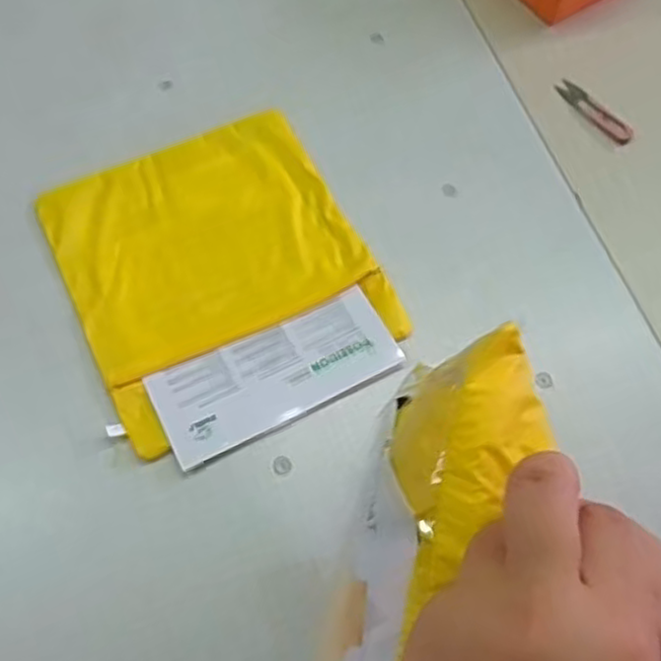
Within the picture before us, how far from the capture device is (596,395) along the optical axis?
61.4cm

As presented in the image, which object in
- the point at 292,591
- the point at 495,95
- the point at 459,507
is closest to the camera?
the point at 459,507

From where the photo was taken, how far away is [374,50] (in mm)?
807

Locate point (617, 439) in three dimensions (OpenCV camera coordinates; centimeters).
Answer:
(24.4, 9.3, 60.1)

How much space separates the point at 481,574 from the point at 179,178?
1.902ft

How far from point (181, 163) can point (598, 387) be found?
1.483 ft

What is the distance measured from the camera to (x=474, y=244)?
67.8 cm

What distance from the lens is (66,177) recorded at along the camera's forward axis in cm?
72.2

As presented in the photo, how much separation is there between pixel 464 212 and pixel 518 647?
0.554 meters

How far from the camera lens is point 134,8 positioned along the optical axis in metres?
0.830

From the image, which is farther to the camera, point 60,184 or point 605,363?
point 60,184

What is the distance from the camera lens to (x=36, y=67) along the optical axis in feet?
2.614

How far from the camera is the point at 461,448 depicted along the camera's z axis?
10.09 inches

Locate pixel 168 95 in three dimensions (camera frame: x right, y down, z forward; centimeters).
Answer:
(-17.7, -25.7, 77.5)

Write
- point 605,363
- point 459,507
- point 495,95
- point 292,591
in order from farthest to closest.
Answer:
point 495,95, point 605,363, point 292,591, point 459,507

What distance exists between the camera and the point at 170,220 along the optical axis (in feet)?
2.265

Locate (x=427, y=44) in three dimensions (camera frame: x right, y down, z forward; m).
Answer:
(0.110, -0.325, 0.805)

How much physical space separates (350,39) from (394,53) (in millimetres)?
54

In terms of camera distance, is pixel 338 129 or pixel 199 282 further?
pixel 338 129

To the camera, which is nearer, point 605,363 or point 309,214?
point 605,363

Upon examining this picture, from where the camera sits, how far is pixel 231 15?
0.821 metres

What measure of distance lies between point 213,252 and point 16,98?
12.14 inches

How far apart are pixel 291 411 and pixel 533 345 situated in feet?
0.732
